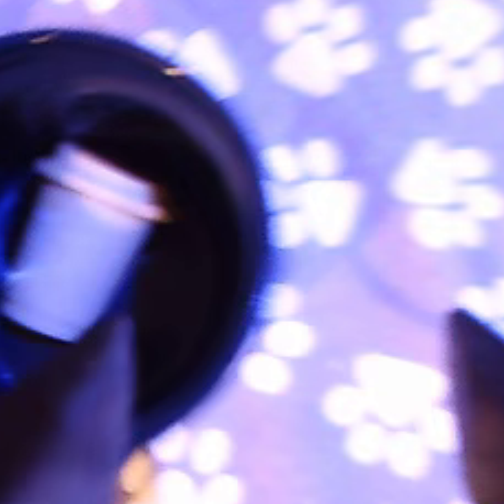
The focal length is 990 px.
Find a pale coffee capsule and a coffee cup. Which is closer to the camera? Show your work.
Pale coffee capsule: at (71, 236), depth: about 21.3 cm
Coffee cup: at (234, 212), depth: about 18.7 cm
Depths: 18.7 < 21.3
Answer: coffee cup
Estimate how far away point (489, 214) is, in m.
0.285
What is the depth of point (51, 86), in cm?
19.4
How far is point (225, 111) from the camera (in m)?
0.190
